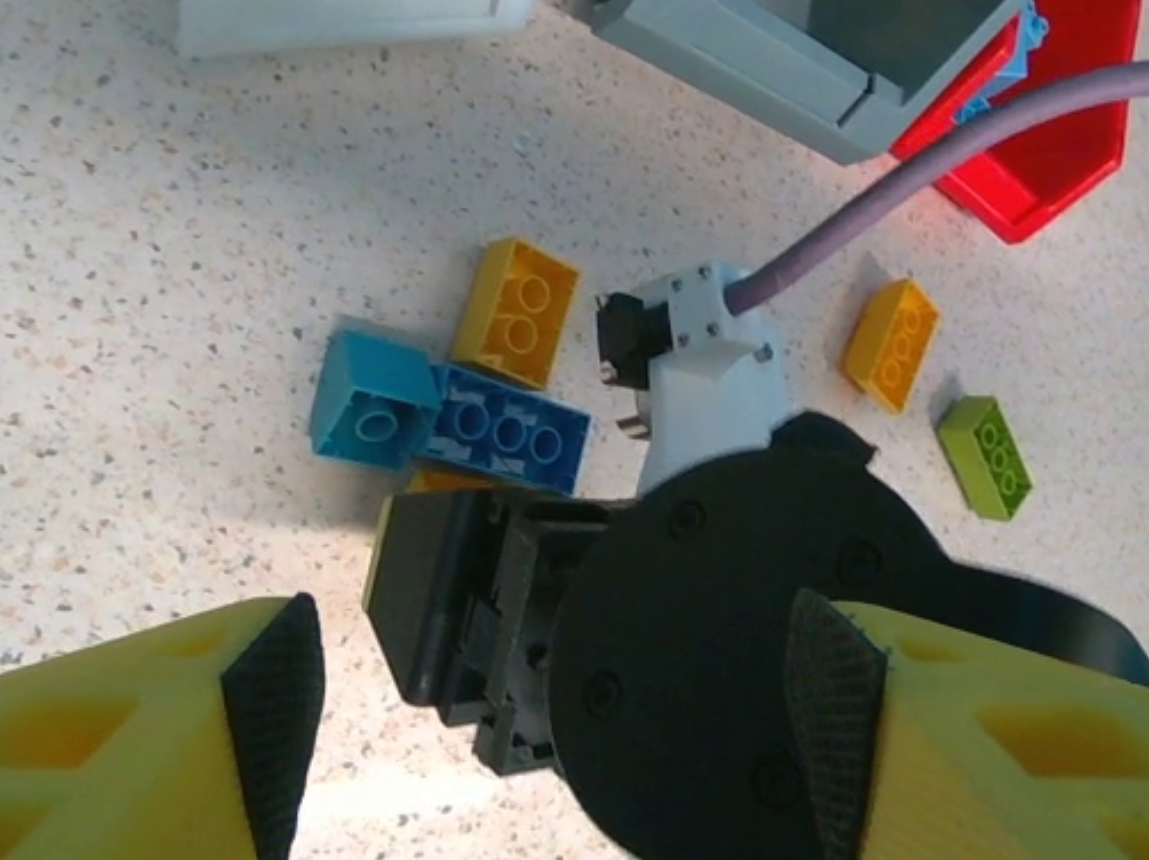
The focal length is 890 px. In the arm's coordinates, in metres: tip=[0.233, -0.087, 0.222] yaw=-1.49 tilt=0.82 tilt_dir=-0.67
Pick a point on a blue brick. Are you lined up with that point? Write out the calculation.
Blue brick: at (374, 410)
Where the gripper would land if it went straight down: (144, 484)
Error right in the image ≈ 0.064 m
Error up in the image ≈ 0.022 m
Image right, in the arm's axes = (cos(yaw), sin(yaw)) = (cos(-1.49), sin(-1.49)) = (0.081, -0.997)
Image up, in the arm's axes = (-sin(yaw), cos(yaw)) = (0.997, 0.081)
Move = error right · image right + error up · image up = 0.064 · (0.081, -0.997) + 0.022 · (0.997, 0.081) = (0.027, -0.062) m
New position = tip + move = (0.233, -0.087) + (0.027, -0.062) = (0.260, -0.149) m
Distance to move = √(0.027² + (-0.062)²) = 0.068 m
Lined up (within 0.02 m)? 0.068 ≥ 0.02, so no
